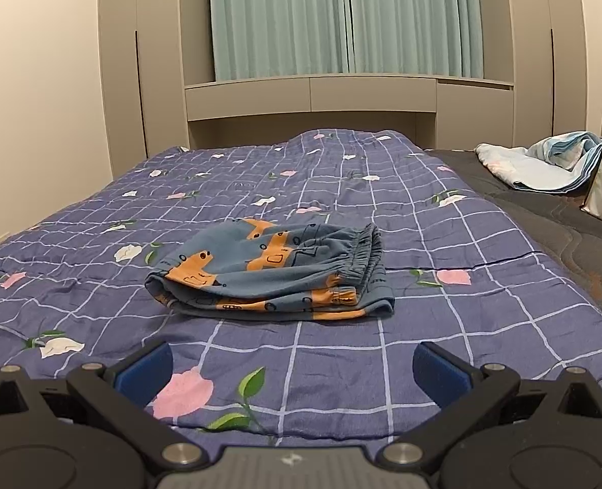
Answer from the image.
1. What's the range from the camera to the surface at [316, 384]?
245 millimetres or so.
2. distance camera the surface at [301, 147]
Close to 1317 millimetres.
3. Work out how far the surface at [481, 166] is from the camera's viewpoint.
1152 millimetres, roughly.
